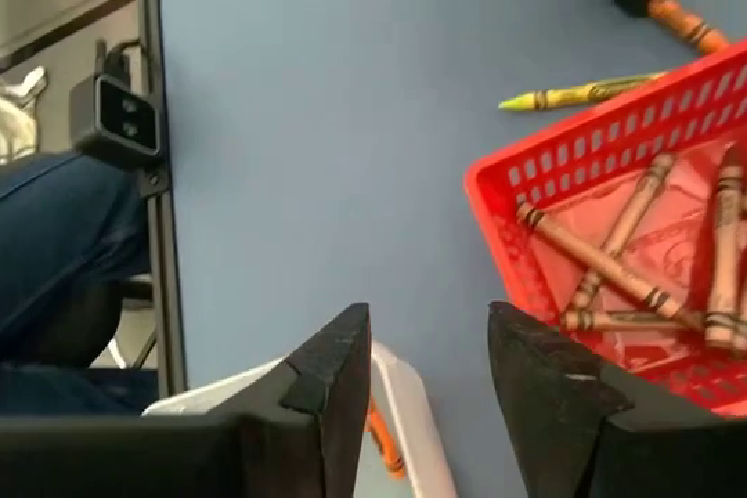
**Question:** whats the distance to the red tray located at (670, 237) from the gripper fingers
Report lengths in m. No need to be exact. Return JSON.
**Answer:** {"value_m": 0.15}

